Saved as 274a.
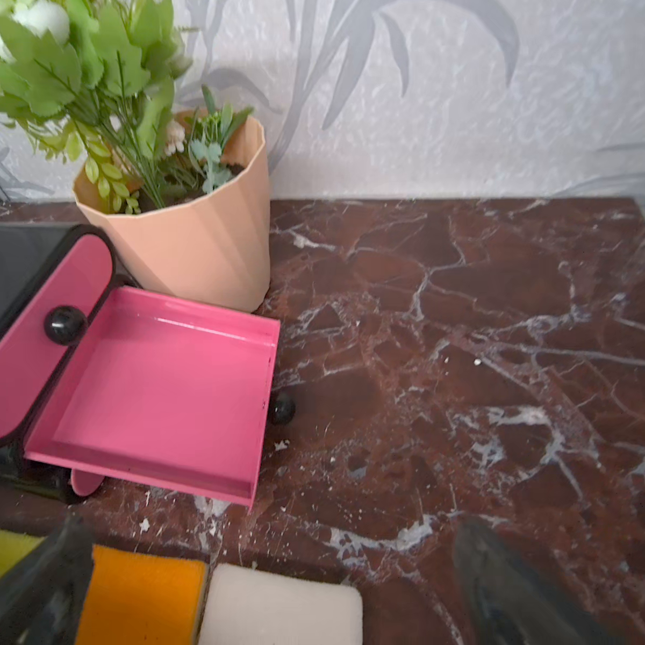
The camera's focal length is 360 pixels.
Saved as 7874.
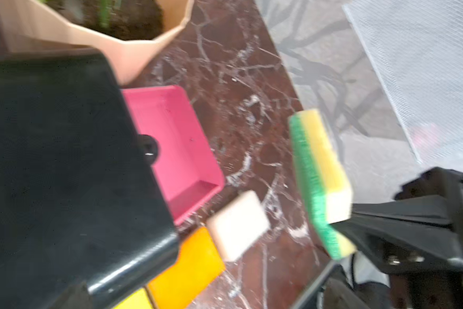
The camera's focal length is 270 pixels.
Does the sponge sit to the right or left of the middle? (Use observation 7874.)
right
